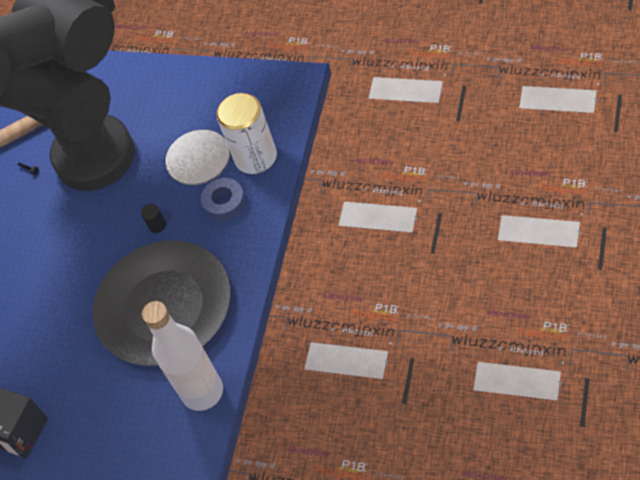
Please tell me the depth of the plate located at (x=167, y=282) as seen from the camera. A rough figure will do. 1.8 m
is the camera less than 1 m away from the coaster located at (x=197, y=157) No
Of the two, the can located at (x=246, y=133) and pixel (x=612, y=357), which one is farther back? Pixel (x=612, y=357)
